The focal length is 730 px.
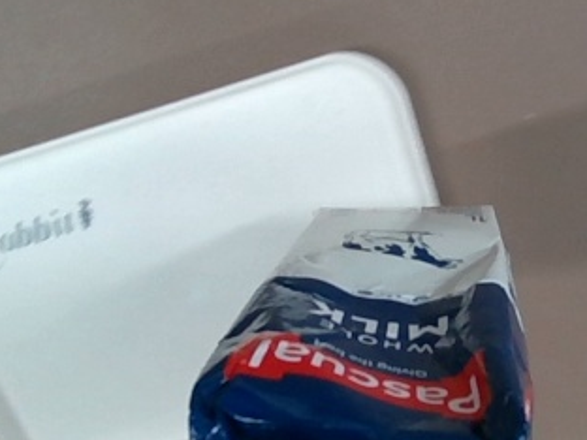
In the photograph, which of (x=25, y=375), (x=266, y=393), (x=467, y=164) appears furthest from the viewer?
(x=25, y=375)

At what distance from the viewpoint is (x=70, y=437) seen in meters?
0.482

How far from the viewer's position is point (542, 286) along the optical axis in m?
0.408

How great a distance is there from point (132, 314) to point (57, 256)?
0.053 metres

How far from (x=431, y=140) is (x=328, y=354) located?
0.842 ft

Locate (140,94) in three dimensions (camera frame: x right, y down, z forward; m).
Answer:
(-0.080, -0.066, 0.412)

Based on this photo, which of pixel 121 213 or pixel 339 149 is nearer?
pixel 339 149

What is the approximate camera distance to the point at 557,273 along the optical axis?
1.326ft

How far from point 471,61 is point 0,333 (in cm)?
31.9

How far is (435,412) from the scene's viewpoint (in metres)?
0.137

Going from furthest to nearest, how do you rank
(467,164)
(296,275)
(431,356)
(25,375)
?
(25,375), (467,164), (296,275), (431,356)

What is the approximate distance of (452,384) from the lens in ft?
0.484

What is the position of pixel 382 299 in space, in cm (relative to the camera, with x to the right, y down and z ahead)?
(2.4, 2.2, 19.4)

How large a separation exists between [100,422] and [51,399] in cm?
3.2

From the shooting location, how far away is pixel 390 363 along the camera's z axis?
155 mm

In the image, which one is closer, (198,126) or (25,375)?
(198,126)

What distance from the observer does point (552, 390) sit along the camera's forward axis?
427 millimetres

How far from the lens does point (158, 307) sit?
444mm

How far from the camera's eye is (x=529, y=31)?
14.45 inches

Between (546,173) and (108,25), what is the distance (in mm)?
245

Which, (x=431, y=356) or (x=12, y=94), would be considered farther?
(x=12, y=94)

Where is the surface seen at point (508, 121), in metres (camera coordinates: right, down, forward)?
(0.116, -0.053, 0.383)

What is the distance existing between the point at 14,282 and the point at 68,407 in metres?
0.086
